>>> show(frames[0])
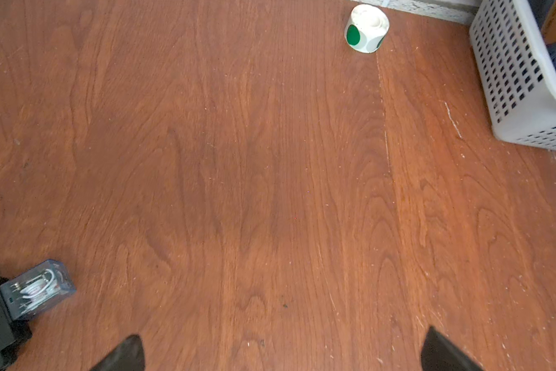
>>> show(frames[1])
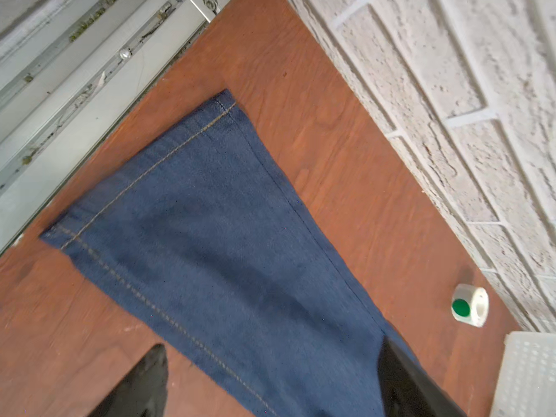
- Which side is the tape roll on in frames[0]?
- Right
